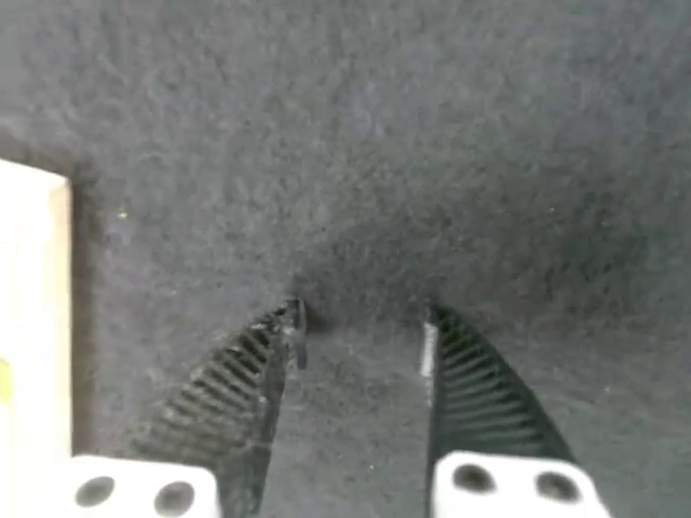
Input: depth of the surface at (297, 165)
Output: Roughly 9.8 cm from the viewpoint.
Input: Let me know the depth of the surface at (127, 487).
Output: It's about 7.4 cm away.
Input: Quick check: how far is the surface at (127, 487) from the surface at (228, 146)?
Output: It comes to 6.1 cm.
